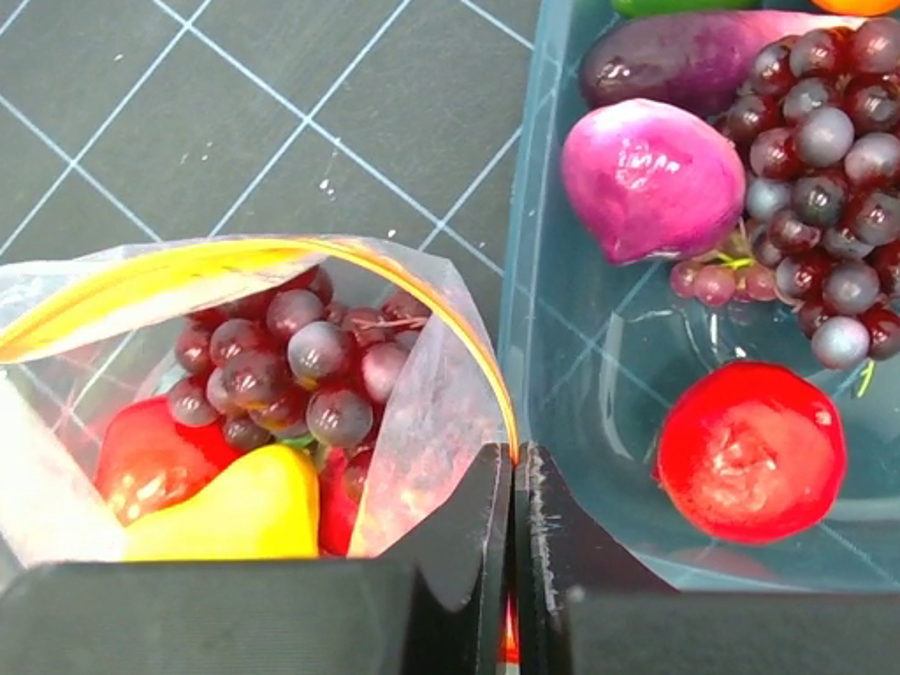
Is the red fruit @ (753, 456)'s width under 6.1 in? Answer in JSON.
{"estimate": true}
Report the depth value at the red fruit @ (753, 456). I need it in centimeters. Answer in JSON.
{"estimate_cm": 26.4}
